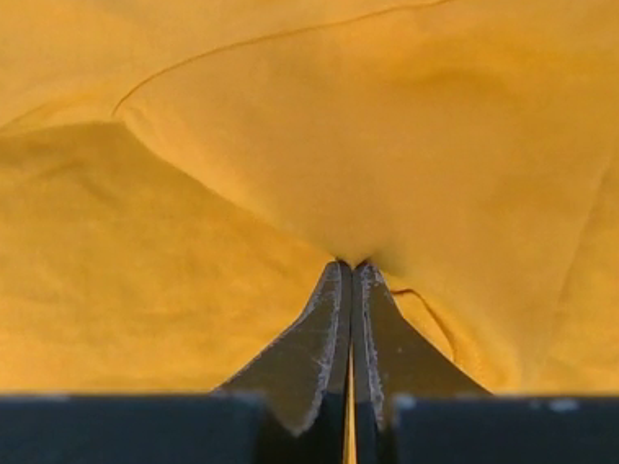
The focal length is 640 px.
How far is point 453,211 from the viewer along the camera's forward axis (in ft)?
0.736

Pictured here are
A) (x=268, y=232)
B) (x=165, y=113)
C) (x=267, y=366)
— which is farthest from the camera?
(x=268, y=232)

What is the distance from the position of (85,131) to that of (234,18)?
0.069m

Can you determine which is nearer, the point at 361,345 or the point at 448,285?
the point at 361,345

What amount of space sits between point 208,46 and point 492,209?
0.382 ft

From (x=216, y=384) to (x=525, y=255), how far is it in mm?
125

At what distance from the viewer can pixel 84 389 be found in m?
0.250

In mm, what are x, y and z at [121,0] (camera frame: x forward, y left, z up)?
(226, 66, 82)

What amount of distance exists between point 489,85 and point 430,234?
0.192 ft

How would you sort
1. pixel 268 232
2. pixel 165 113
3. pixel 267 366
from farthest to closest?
pixel 268 232 → pixel 165 113 → pixel 267 366

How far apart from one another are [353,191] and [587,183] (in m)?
0.089

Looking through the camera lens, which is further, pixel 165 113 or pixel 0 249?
pixel 0 249

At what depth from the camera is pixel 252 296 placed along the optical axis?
247mm

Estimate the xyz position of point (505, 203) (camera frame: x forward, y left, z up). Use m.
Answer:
(0.227, -0.071, 0.010)

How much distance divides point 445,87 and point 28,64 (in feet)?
0.486

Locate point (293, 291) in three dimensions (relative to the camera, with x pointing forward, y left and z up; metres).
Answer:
(0.247, 0.006, -0.022)

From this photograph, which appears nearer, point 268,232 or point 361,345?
point 361,345

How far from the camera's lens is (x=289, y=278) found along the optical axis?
0.808 ft

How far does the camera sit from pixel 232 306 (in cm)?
24.7

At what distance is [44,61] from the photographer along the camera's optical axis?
229 millimetres

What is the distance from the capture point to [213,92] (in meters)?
0.221

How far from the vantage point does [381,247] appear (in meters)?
0.221

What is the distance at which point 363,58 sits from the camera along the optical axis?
0.221 m
